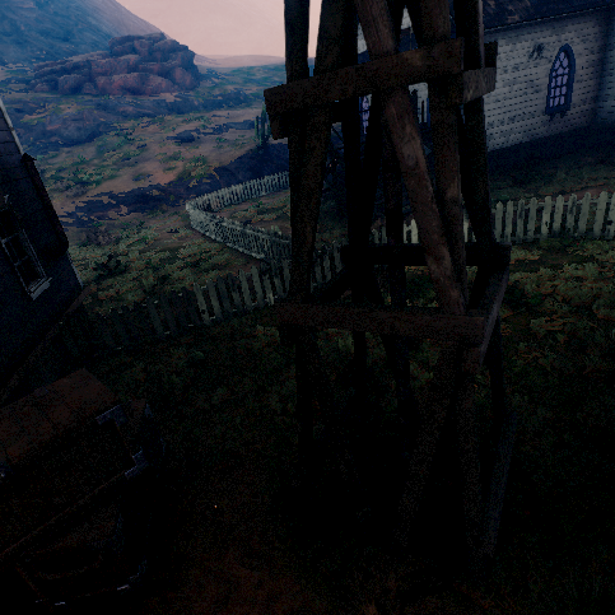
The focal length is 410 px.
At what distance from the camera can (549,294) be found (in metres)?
7.78

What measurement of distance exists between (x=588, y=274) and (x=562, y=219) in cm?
315

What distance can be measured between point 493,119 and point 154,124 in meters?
30.2

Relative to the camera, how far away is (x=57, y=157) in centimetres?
3325

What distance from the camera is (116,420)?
3537 mm

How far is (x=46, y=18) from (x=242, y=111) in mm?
40673

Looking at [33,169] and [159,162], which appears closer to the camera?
[33,169]

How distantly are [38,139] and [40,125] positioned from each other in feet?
6.78

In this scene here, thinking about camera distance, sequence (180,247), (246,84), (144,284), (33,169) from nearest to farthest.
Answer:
(33,169) → (144,284) → (180,247) → (246,84)

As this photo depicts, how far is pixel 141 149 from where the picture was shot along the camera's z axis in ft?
102

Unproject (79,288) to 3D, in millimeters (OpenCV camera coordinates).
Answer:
(-5362, -434, 9228)

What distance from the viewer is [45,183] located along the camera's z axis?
91.2 ft

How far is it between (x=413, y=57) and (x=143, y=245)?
17027 mm

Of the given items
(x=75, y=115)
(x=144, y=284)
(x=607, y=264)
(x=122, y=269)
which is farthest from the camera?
(x=75, y=115)

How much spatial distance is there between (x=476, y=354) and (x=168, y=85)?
51.7 meters

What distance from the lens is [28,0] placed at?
5777cm

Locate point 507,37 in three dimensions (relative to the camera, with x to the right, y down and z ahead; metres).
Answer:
(6.96, -9.44, 15.90)

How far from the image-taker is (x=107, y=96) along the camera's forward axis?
3940cm

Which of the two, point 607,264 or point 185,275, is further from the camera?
point 185,275

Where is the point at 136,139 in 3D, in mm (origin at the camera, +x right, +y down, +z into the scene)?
(-13817, -13364, 33001)

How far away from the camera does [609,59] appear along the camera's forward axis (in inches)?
691

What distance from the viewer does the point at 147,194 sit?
84.2 ft
